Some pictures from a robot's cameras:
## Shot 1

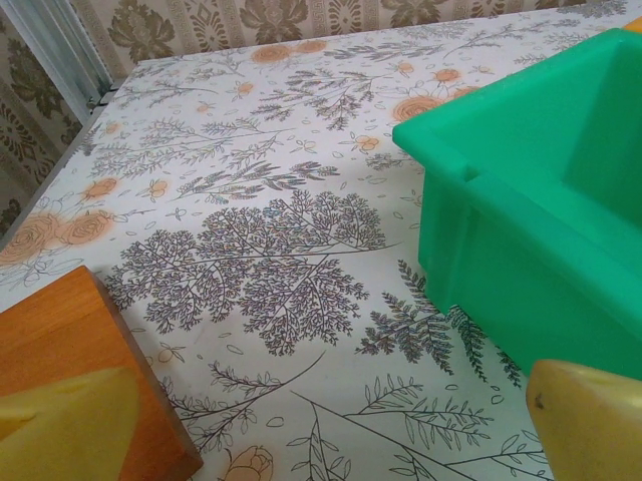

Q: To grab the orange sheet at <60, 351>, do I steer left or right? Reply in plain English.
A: The answer is left.
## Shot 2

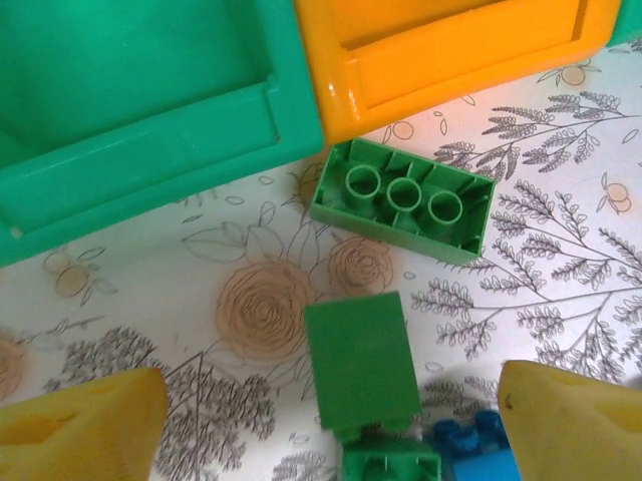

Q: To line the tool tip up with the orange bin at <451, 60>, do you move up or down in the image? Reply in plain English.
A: Up, as the camera sees it.
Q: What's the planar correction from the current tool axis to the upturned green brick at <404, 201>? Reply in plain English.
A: 2.9 centimetres to the right and 1.8 centimetres up to line up with the upturned green brick at <404, 201>.
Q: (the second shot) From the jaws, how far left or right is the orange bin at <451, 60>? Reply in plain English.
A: That's 4.4 centimetres to the right.
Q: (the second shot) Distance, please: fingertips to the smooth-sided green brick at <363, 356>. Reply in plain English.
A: About 3.0 centimetres.
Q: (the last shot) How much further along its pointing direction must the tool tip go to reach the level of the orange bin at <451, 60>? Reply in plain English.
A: 8.4 centimetres in the pointing direction.
